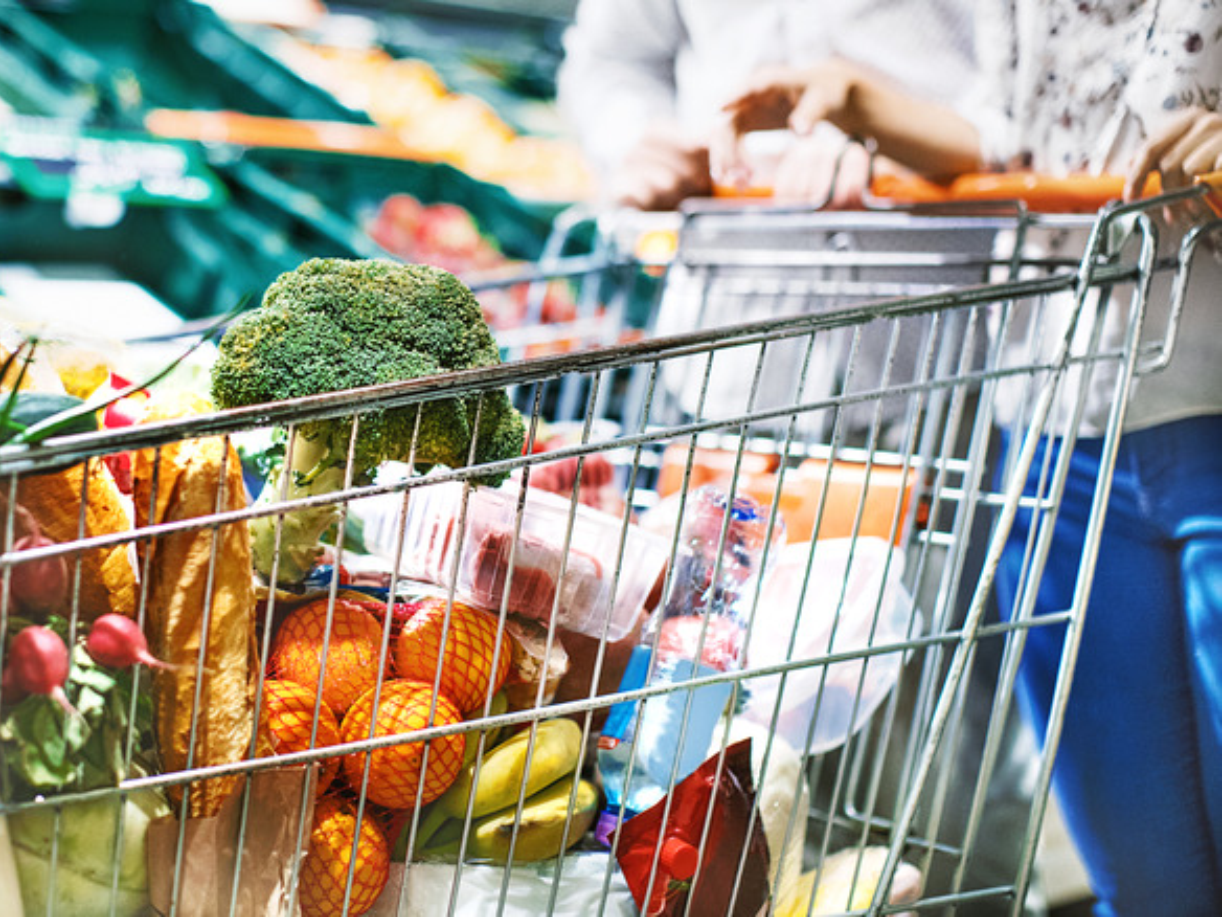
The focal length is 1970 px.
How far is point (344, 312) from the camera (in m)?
1.077
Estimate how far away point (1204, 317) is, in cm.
140.5
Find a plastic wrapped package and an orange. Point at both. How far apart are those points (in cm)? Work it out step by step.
Plastic wrapped package: pixel (825, 627), depth ≈ 129.3 cm
Orange: pixel (406, 756), depth ≈ 105.9 cm
Gap in the image plane ≈ 28.0 cm
Depth gap = 129.3 − 105.9 = 23.4 cm
Total distance = √(gap in the image plane² + depth gap²) = √(28.0² + 23.4²) = 36.5 cm
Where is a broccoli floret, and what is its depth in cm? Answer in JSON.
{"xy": [352, 354], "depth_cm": 106.2}
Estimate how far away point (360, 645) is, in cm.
109.8
